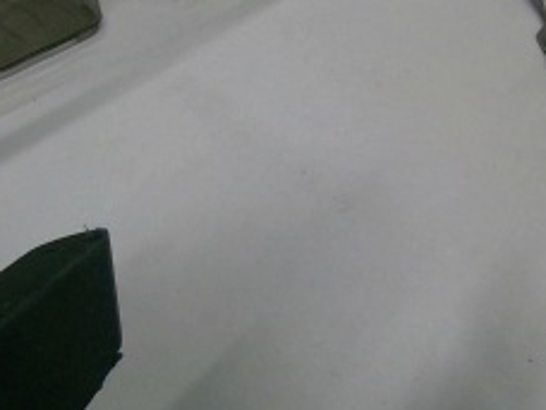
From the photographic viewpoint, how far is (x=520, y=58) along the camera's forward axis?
7.92 inches

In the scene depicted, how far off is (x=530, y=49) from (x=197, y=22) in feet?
0.44

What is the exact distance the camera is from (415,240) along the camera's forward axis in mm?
146

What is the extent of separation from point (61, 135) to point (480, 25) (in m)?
0.17

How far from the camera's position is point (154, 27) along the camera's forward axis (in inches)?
7.91

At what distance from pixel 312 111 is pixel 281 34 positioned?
0.04 meters

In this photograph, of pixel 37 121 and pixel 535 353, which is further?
pixel 37 121

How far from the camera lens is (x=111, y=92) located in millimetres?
178

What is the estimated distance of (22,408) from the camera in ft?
0.21

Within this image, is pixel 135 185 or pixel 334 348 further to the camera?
pixel 135 185

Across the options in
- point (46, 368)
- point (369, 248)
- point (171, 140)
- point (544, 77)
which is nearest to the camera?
point (46, 368)

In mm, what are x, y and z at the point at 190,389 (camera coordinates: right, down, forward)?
(-18, 42, 120)

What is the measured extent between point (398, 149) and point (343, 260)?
4.7cm

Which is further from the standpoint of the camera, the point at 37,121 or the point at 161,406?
the point at 37,121

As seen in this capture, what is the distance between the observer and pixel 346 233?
147mm

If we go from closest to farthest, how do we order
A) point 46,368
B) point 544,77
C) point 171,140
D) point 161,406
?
1. point 46,368
2. point 161,406
3. point 171,140
4. point 544,77

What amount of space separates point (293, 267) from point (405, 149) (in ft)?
0.19

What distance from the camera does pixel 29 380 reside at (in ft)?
0.22

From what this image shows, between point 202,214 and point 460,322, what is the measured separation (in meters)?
0.08

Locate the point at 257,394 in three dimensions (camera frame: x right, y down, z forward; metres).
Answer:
(-0.003, 0.043, 0.119)

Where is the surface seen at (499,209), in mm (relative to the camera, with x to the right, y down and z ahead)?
(70, 1, 154)

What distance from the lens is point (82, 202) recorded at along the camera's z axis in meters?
0.15

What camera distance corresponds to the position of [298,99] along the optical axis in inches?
7.10
